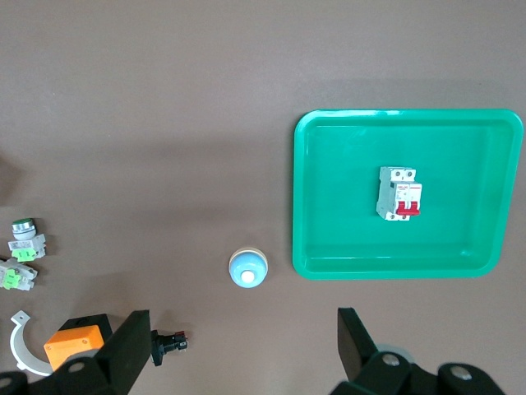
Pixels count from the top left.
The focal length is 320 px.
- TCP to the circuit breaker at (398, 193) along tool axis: 27.9 cm
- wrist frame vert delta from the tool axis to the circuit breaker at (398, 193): Up: 3.4 cm
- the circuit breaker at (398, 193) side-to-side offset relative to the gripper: Right: 19.8 cm
